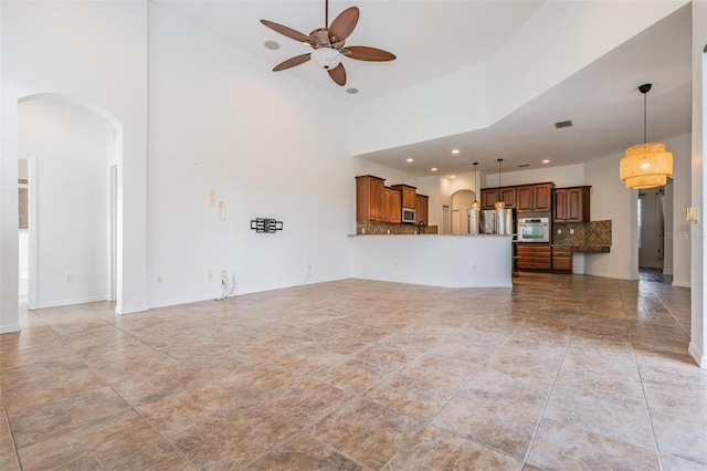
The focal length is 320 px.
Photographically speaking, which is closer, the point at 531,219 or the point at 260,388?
the point at 260,388

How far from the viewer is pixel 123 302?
412cm

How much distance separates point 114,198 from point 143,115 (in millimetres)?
1626

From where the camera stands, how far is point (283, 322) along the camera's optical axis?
12.3 feet

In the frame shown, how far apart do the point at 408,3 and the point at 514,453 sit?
5.10m

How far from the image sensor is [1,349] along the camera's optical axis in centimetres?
281

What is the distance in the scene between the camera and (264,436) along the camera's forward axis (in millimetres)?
1582

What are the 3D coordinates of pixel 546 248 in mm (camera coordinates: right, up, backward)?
(5422, -357, -8961)

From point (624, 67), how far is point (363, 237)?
5.34 meters

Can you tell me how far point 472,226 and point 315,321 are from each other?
6.22m

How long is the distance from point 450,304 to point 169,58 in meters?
5.46

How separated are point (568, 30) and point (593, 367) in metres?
3.93

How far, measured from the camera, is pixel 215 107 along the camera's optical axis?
5.16m

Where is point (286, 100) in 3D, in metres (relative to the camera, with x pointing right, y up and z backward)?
(-1.33, 2.68, -6.32)

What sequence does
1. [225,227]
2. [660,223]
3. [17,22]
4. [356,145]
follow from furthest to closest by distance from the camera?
[660,223], [356,145], [225,227], [17,22]

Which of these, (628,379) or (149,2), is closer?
(628,379)

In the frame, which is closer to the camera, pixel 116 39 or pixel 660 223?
pixel 116 39

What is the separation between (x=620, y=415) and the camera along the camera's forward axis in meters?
1.77

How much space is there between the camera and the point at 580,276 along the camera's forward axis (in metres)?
8.11

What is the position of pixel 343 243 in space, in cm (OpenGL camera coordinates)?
(-26, -20, -775)

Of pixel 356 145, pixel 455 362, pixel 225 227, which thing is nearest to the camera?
pixel 455 362

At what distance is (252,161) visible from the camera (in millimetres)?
5699

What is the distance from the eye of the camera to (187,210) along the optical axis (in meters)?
4.81
